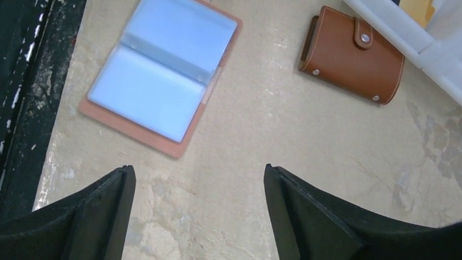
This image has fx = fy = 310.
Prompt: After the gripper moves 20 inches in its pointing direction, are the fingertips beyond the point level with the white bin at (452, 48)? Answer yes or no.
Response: Yes

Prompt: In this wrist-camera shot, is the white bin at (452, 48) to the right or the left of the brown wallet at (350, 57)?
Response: Right

